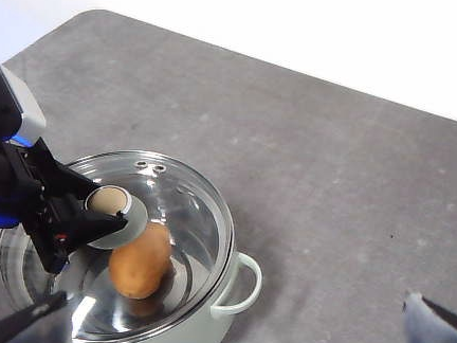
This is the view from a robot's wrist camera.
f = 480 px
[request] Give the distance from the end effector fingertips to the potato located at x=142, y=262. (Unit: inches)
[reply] 16.0
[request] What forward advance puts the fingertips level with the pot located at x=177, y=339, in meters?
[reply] 0.268
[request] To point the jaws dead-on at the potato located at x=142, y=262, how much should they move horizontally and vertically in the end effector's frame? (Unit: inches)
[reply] 4.2 left / 6.7 down
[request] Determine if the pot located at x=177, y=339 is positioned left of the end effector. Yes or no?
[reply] Yes
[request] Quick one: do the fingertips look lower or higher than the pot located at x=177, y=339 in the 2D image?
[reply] Higher
